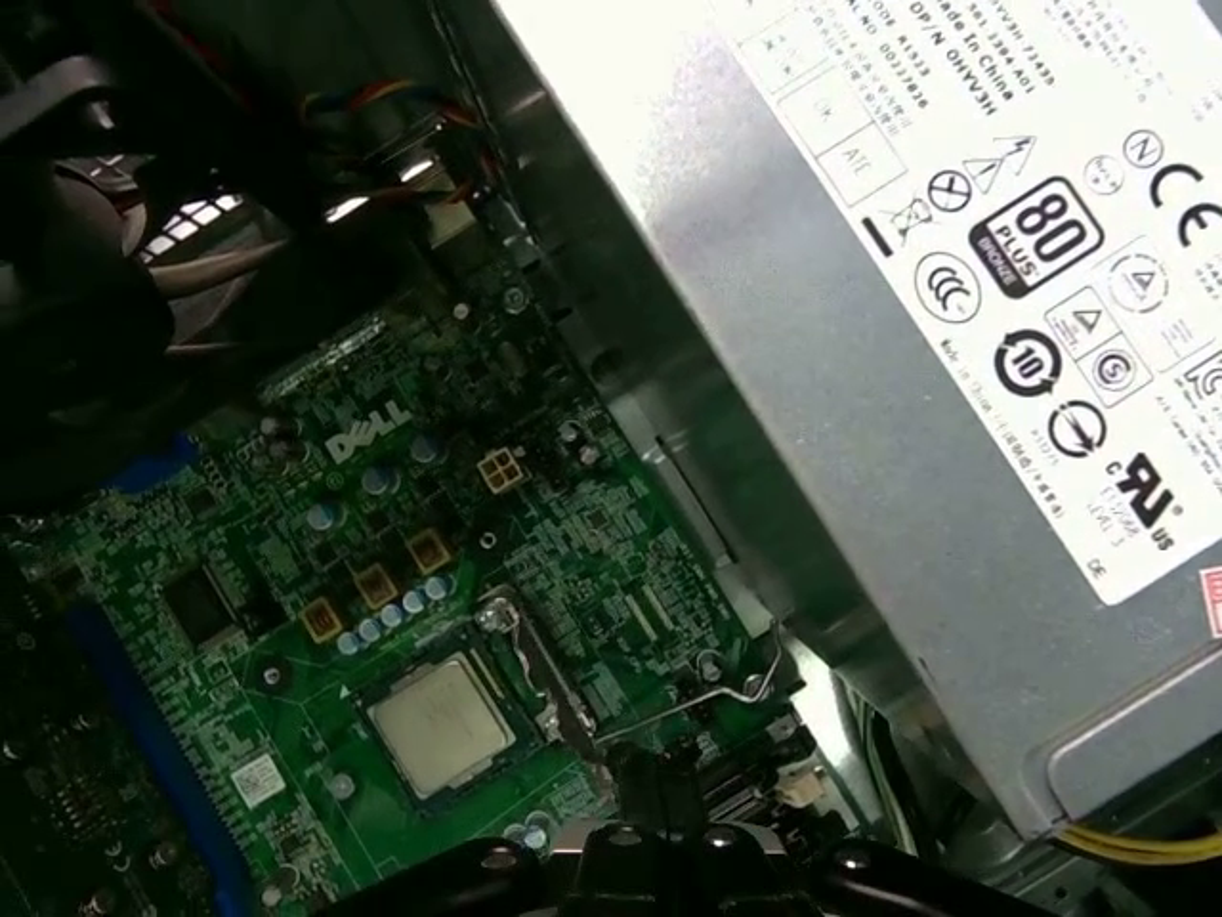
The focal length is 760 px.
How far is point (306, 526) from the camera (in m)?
0.22
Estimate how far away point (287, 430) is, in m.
0.22
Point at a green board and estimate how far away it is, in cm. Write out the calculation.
Position in the image: (396, 411)
Edges: (192, 761), (639, 462)
Span in the image = √((639 − 192)² + (761 − 462)²) = 538 px
True span ≈ 15.8 cm
Distance = focal length × true span / span in the image = 760 × 15.8 / 538 = 22.3 cm
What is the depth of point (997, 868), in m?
0.22
